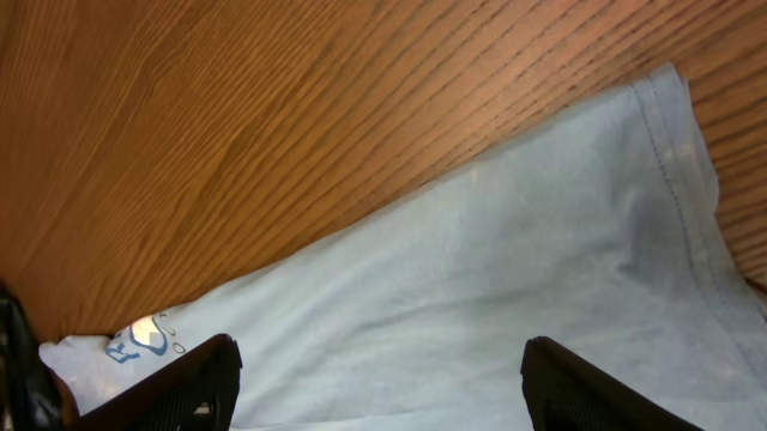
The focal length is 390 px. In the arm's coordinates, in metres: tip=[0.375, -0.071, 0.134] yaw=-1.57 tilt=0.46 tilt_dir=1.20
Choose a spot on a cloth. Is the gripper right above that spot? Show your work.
Cloth: pixel (557, 244)
Where the gripper would land: (487, 216)
Gap right in the image ~ 0.038 m
Gap up in the image ~ -0.011 m
Image right, in the arm's axes = (cos(yaw), sin(yaw)) = (cos(-1.57), sin(-1.57)) = (0.001, -1.000)
Image up, in the arm's axes = (-sin(yaw), cos(yaw)) = (1.000, 0.001)
Move = gap right * image right + gap up * image up = 0.038 * (0.001, -1.000) + (-0.011) * (1.000, 0.001) = (-0.011, -0.038) m
Goal = tip + move = (0.375, -0.071) + (-0.011, -0.038) = (0.364, -0.109) m
Distance to move = sqrt((-0.011)**2 + (-0.038)**2) = 0.040 m
Lined up (within 0.02 m)? 0.040 >= 0.02, so no
